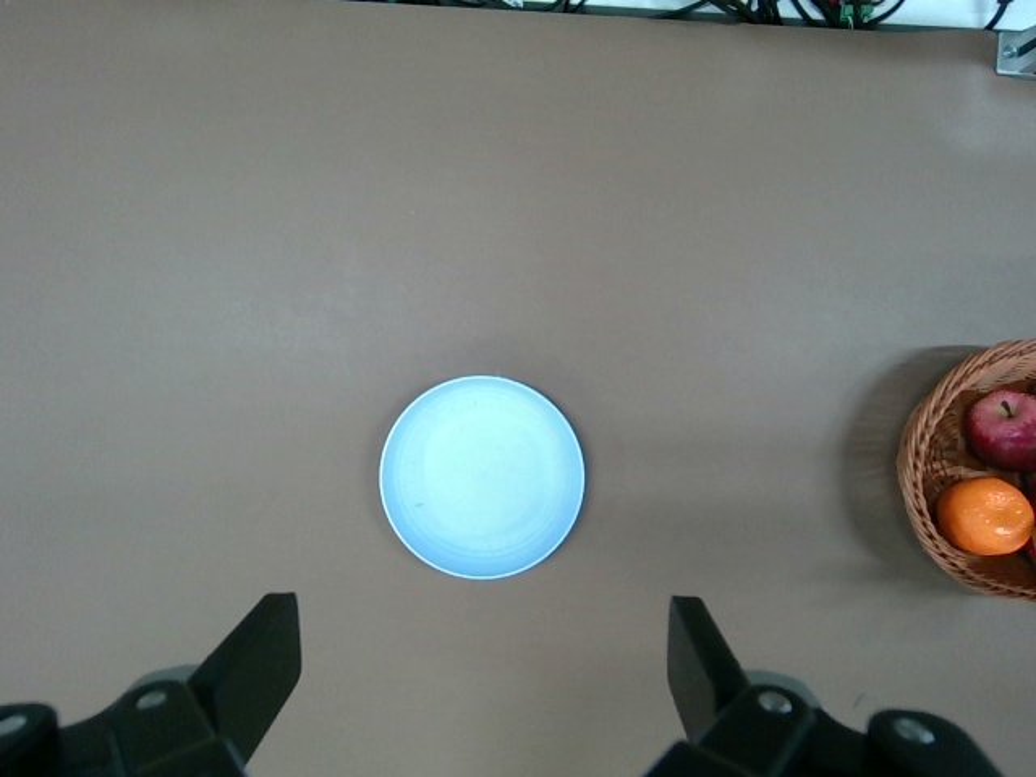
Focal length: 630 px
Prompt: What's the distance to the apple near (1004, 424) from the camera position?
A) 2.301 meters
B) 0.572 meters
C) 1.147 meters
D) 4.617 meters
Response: B) 0.572 meters

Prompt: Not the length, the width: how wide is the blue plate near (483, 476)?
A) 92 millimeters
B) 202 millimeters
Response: B) 202 millimeters

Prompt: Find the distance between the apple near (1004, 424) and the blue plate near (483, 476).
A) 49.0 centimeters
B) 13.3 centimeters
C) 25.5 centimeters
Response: A) 49.0 centimeters

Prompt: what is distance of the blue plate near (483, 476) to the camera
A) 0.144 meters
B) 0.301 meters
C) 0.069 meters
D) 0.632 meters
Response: D) 0.632 meters

